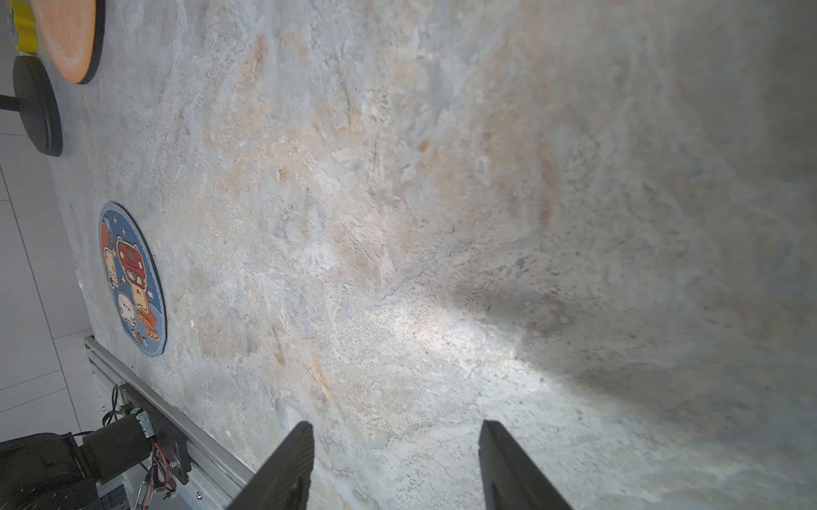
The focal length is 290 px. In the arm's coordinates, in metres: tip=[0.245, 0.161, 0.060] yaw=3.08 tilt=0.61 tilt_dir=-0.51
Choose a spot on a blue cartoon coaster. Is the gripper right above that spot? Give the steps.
Blue cartoon coaster: pixel (126, 256)
Where the gripper would land: (454, 362)
Gap right in the picture ≈ -0.417 m
Gap up in the picture ≈ 0.006 m
Picture right, in the arm's axes = (cos(yaw), sin(yaw)) = (cos(3.08), sin(3.08)) = (-0.998, 0.062)
Picture up, in the arm's axes = (-sin(yaw), cos(yaw)) = (-0.062, -0.998)
Move = gap right × picture right + gap up × picture up = -0.417 × (-0.998, 0.062) + 0.006 × (-0.062, -0.998) = (0.416, -0.032) m
Target = tip + move = (0.245, 0.161) + (0.416, -0.032) = (0.661, 0.129) m
Distance to move = √(0.416² + (-0.032)²) = 0.417 m
Lined up (within 0.02 m)? 0.417 ≥ 0.02, so no
